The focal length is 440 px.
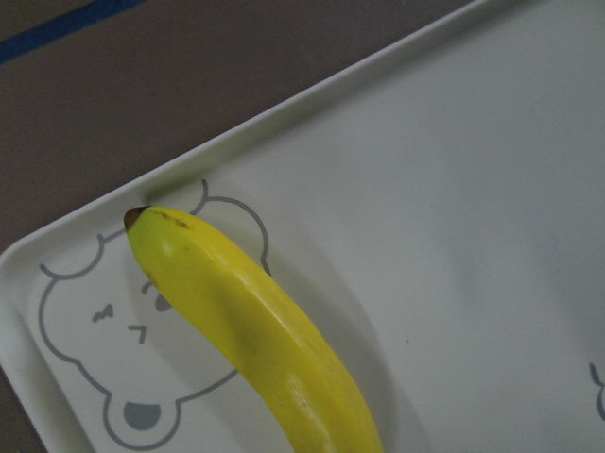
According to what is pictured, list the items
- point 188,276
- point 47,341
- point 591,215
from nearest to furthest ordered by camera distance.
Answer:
point 188,276 < point 47,341 < point 591,215

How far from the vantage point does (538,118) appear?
22.3 centimetres

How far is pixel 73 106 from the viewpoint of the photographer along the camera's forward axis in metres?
0.209

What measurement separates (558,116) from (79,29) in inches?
9.49

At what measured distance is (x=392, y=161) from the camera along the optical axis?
217 mm

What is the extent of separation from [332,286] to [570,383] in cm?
12.9

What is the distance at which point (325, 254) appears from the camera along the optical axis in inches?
8.36

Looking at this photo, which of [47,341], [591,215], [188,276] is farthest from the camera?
[591,215]

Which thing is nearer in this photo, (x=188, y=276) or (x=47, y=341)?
(x=188, y=276)

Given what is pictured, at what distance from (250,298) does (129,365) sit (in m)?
0.076

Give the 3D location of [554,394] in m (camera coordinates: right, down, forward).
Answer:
(0.124, 0.082, 0.217)

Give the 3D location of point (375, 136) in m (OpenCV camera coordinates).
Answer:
(0.036, -0.046, 0.217)

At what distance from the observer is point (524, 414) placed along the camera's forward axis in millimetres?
215

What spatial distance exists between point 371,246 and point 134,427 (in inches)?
5.49

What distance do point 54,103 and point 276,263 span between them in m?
0.131

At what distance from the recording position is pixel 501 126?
221mm

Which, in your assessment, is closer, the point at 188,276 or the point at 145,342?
the point at 188,276

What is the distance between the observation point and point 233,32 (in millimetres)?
216

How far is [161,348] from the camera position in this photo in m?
0.205

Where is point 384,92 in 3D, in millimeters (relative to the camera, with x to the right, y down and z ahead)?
(40, -68, 218)

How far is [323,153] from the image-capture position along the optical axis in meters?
0.214

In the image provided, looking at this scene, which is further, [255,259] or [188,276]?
[255,259]

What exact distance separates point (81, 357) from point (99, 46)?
0.484 ft
